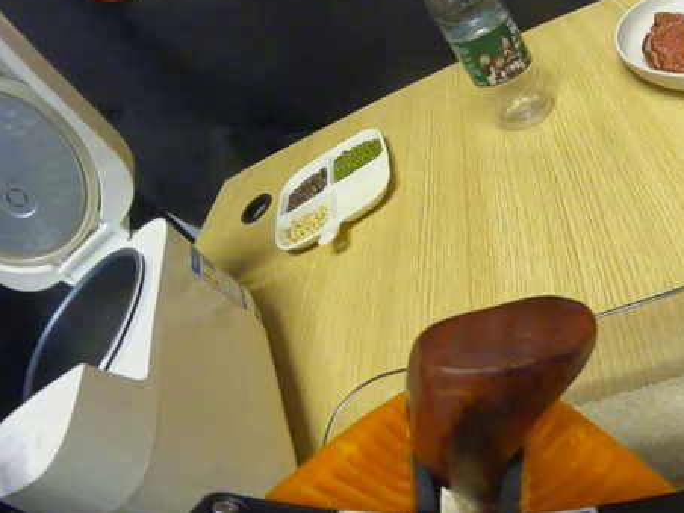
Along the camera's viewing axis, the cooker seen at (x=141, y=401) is 23.2 cm out.
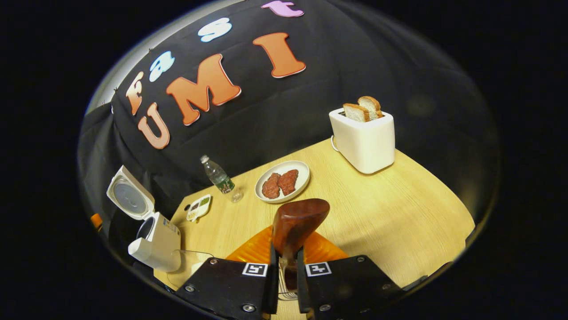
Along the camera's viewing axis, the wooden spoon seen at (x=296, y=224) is 6.6 cm out.
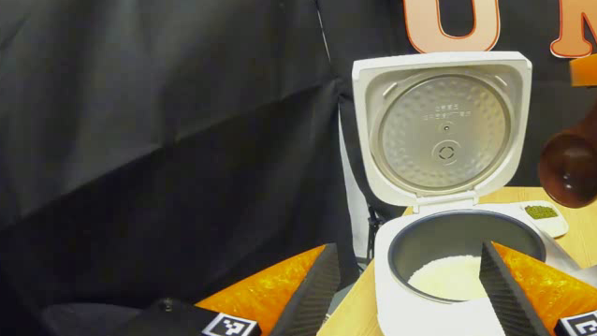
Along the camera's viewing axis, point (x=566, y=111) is 53.9 cm out.
